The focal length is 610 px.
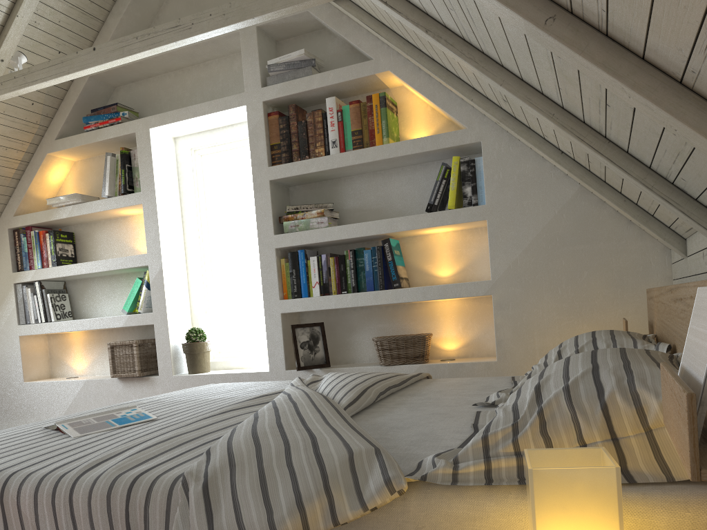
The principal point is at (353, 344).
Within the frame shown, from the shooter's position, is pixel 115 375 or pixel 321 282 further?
pixel 115 375

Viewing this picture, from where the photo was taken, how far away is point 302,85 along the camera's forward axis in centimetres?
287

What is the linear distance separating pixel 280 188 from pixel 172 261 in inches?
29.8

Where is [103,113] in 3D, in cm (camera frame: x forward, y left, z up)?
(334, 138, 127)

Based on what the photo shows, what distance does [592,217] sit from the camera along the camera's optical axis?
7.99 ft

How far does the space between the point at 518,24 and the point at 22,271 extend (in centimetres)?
353

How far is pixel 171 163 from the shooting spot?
3376 millimetres

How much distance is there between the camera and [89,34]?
3.27 metres

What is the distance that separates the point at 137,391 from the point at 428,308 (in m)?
1.69

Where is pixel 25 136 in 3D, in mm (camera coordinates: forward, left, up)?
(3426, 1849, 1172)

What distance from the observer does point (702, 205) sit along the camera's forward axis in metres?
1.35

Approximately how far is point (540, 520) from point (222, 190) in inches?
126

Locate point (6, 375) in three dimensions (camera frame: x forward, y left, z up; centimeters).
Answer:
(377, 216, -20)

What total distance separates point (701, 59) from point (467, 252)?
2.12 meters

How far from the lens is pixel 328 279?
294 cm

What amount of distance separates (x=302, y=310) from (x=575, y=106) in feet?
5.94

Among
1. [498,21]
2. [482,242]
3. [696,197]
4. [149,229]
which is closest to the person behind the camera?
[498,21]

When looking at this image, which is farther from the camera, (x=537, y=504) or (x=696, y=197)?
(x=696, y=197)

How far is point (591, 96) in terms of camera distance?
3.92ft

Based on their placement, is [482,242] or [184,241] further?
[184,241]

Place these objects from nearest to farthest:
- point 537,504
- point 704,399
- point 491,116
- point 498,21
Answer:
point 704,399 < point 537,504 < point 498,21 < point 491,116

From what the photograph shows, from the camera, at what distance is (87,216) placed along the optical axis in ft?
11.5

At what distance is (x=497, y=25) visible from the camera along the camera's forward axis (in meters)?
1.20
